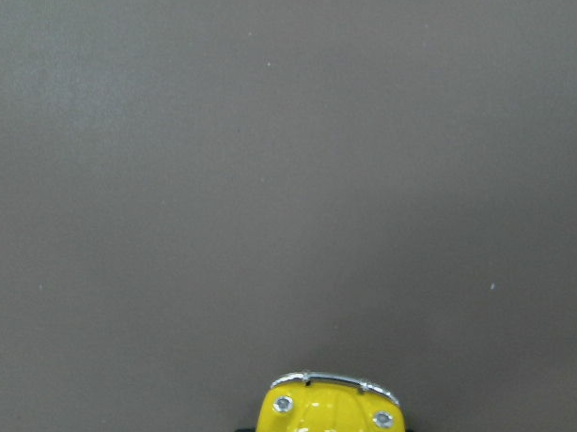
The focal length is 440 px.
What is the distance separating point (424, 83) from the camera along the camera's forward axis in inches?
7.52

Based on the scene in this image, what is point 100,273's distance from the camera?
0.180 metres

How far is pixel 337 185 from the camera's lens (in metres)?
0.183

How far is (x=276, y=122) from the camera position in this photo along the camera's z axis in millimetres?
190

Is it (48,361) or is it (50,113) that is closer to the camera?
(48,361)

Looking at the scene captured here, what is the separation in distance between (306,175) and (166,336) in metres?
0.087

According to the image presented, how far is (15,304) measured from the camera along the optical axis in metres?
0.178

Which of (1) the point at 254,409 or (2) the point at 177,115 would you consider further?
(2) the point at 177,115

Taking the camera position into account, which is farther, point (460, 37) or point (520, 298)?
point (460, 37)

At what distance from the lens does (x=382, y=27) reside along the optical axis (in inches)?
7.74

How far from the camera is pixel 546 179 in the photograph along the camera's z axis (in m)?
0.181

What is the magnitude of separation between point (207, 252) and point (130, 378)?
0.057 metres

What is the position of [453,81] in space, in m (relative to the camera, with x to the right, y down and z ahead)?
(0.072, -0.059, 0.191)

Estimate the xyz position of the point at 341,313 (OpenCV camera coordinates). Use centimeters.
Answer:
(2.1, 3.9, 17.3)

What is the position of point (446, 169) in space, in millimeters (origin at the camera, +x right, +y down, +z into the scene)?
(67, -20, 183)

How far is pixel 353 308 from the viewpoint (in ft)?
0.569

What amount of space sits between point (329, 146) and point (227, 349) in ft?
0.306

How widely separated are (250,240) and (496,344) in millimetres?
105

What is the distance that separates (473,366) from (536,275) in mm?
45

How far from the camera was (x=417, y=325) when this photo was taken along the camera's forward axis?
17.1cm

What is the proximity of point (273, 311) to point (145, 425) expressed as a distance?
65 millimetres
